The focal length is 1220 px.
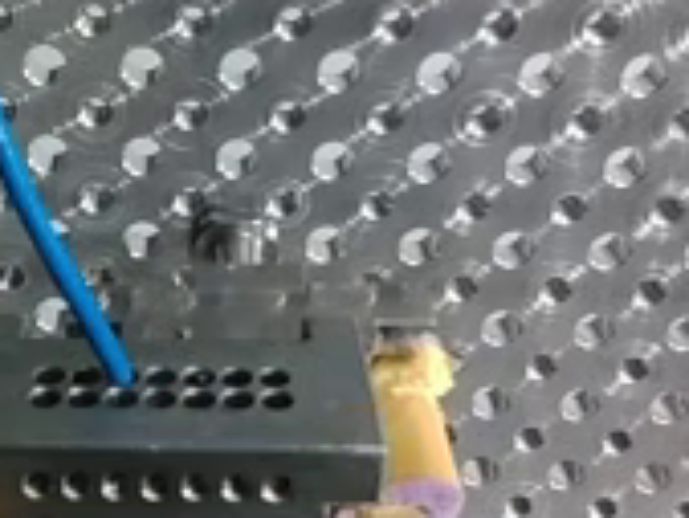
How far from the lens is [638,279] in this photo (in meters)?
0.291

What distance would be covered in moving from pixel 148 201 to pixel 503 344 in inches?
3.54

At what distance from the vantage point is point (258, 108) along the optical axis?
0.261 meters

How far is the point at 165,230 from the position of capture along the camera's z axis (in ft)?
0.894

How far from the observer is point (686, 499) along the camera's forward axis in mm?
324

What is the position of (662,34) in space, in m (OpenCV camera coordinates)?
(0.064, -0.046, 0.263)

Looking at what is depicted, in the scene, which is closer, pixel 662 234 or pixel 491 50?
pixel 491 50

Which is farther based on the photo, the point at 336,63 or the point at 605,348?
the point at 605,348

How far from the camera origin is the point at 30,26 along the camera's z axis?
0.805ft

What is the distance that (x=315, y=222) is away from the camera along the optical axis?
0.276 m

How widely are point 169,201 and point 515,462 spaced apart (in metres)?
0.109

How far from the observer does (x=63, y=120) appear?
25.7 centimetres

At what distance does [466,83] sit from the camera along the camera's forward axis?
10.38 inches

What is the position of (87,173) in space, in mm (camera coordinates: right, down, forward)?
(-56, -19, 264)

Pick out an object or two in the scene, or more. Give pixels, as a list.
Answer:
- dark grey multi-hole connector block (165, 393)
